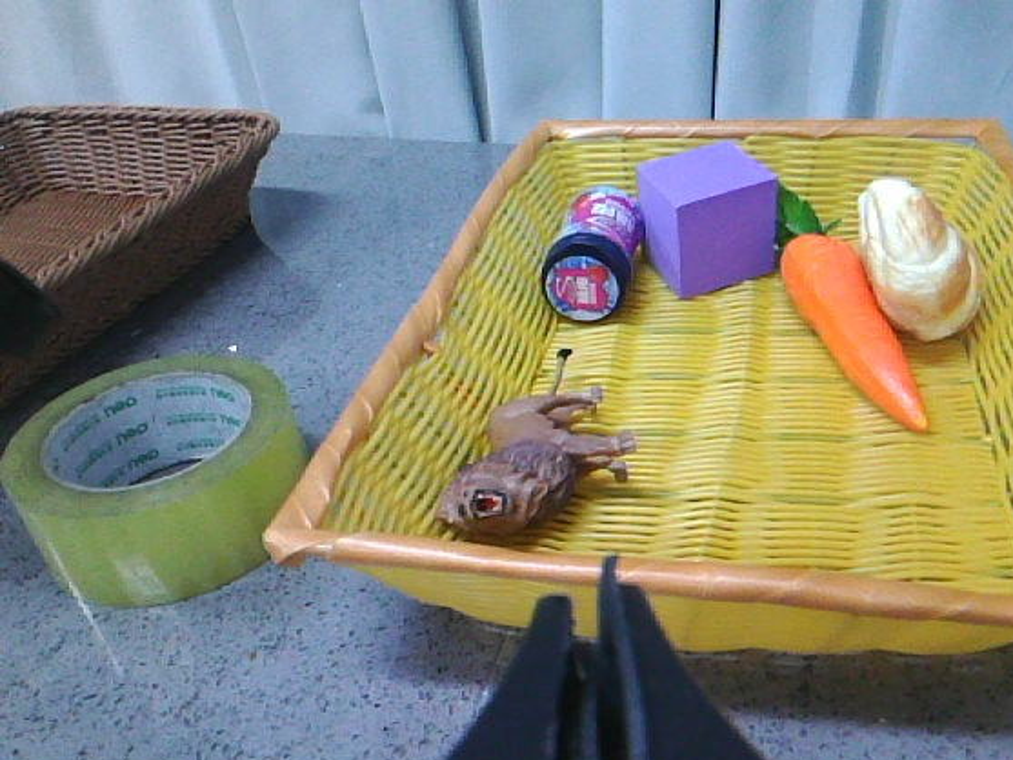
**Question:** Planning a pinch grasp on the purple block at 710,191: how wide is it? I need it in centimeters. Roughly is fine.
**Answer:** I'd put it at 8 centimeters.

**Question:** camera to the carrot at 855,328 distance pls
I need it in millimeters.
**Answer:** It's 428 millimeters away.

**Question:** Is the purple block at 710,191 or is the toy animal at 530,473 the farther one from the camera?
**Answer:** The farther one is the purple block.

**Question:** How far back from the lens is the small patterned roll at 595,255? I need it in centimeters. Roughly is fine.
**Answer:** The depth is 47 centimeters.

